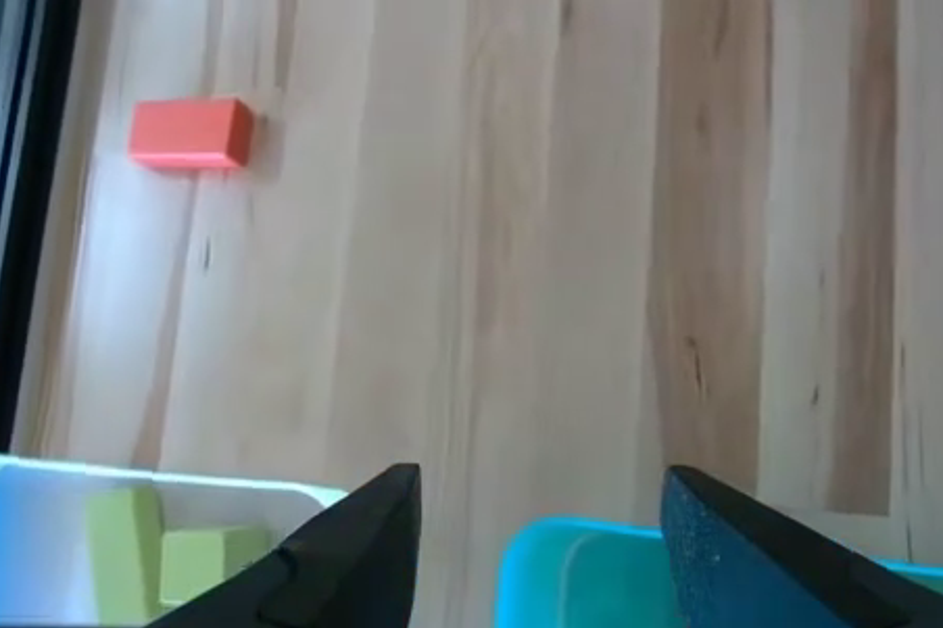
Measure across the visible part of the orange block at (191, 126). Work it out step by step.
Actual size ≈ 3.4 cm
Edges: (191, 99), (191, 167)
Apparent size = 167 - 99 = 68 px
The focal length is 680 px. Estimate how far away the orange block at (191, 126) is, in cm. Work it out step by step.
Distance = focal length · actual size / apparent size = 680 · 3.4 / 68 = 34.0 cm
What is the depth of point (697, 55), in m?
0.277
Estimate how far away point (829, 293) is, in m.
0.251
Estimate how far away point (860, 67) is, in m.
0.258
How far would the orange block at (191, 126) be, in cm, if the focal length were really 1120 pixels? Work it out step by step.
Distance = focal length · actual size / apparent size = 1120 · 3.4 / 68 = 56.0 cm
